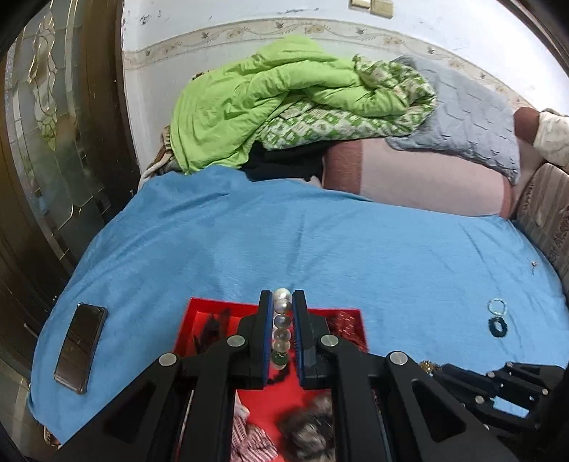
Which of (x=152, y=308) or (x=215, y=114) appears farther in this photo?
(x=215, y=114)

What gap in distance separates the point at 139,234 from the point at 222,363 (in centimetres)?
43.6

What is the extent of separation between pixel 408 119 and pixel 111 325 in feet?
2.733

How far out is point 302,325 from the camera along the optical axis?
0.295ft

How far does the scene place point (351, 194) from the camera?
0.610 metres

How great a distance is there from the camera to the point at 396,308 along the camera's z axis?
12.54 inches

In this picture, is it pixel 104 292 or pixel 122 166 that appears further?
pixel 122 166

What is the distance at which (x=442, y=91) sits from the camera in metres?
0.486

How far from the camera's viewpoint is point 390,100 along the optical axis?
19.18 inches

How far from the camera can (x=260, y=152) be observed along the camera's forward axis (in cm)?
63.5

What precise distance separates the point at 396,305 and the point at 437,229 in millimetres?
323

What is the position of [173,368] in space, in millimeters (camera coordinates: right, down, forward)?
(-38, 47, 58)

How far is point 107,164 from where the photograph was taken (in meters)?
0.706

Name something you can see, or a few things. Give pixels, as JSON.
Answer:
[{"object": "pearl bracelet", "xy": [282, 325]}]

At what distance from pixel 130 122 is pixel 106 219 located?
459 mm

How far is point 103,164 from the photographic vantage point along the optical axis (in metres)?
0.683

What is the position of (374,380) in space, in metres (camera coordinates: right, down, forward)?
(0.033, 0.053, 0.062)

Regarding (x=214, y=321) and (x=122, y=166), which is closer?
(x=214, y=321)
